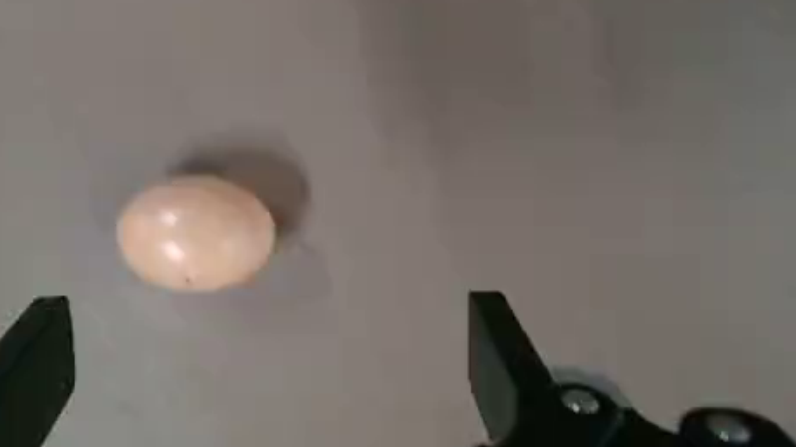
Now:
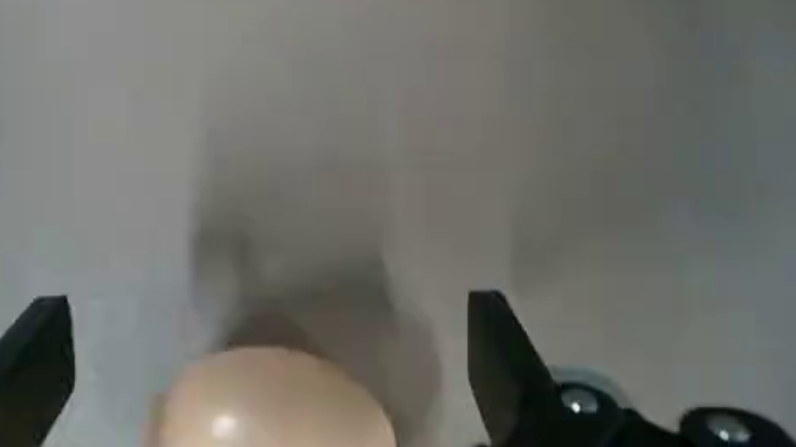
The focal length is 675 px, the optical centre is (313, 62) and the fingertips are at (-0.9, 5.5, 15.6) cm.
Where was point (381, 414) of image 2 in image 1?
[263, 208]
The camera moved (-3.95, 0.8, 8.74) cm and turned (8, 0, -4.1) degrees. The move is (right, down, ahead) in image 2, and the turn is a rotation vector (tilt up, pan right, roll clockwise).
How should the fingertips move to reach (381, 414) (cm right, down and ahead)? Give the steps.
Match in image 1: (263, 208)
Lens distortion: small
With the camera's turn undone = (263, 208) rotated by (-8, 0, 4.1) degrees = (247, 306)
Disparity in x = 247 - 381 = -134 px
Pixels from centre = 247 - 313 = -66 px
Depth = (focal length · move right - pixels from centre · move ahead) / disparity = (675 · (-3.95) - (-66) · 8.74) / (-134) = (-2666.25 - (-576.84)) / (-134) = -2089.41 / (-134) = 15.6 cm
Right of the camera = (x - centre x) · depth / focal length = (381 - 313) · 15.6 / 675 = 1.6 cm
Down from the camera = (y - centre y) · depth / focal length = (414 - 62) · 15.6 / 675 = 8.1 cm
From the fingertips = (right, down, depth) - fingertips = (1.6, 8.1, 15.6) - (-0.9, 5.5, 15.6) = (2.5, 2.6, 0.0) cm
Is that point where the fingertips would close? no
